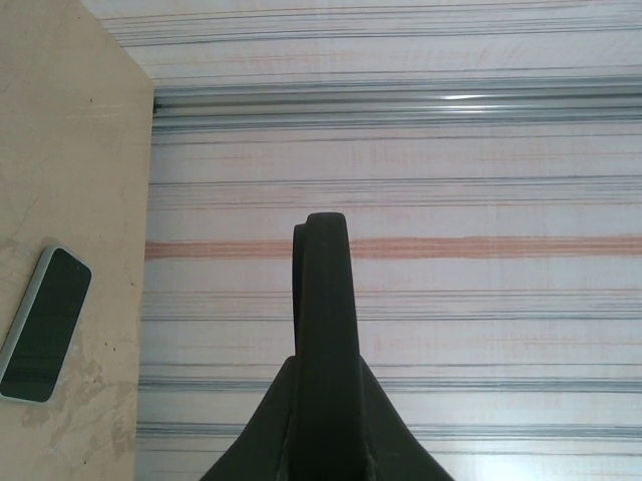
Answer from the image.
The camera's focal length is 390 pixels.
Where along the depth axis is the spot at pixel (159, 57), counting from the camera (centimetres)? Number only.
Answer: 57.4
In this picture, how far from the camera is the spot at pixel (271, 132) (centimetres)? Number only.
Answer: 69.6
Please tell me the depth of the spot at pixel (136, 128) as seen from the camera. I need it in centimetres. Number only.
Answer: 58.7
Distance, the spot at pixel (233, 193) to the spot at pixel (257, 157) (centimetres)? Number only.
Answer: 7.7
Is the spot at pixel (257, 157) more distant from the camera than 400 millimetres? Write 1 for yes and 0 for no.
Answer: 1
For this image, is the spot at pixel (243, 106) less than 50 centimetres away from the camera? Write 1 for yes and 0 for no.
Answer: 0
